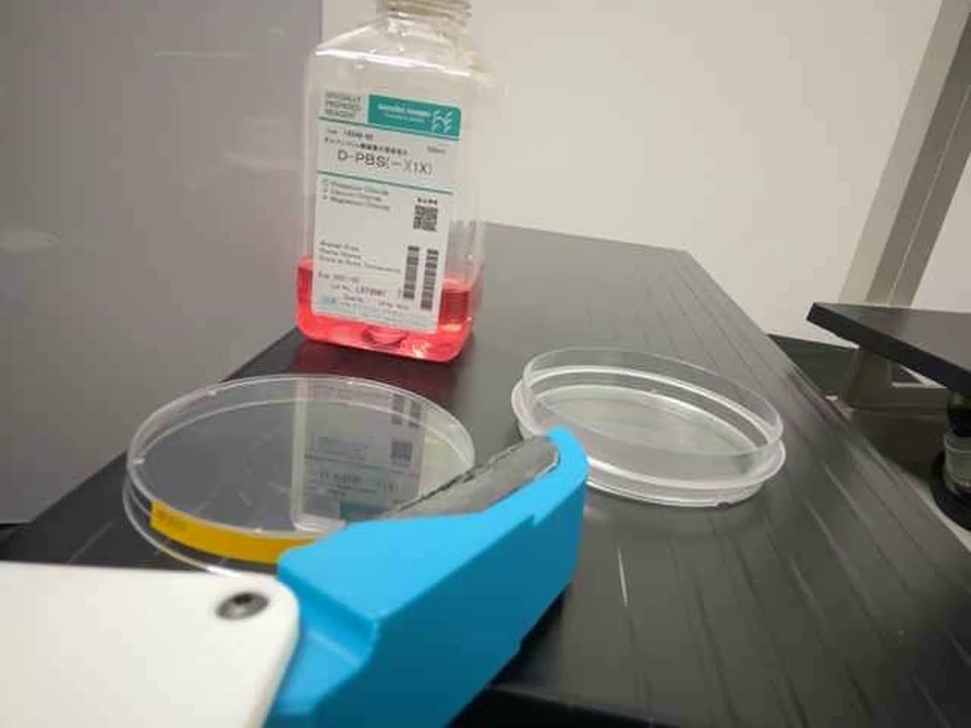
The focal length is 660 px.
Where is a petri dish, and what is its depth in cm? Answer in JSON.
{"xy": [672, 433], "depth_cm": 24.9}
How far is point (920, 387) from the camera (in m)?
0.410
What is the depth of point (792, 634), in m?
0.156
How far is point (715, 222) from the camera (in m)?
1.095
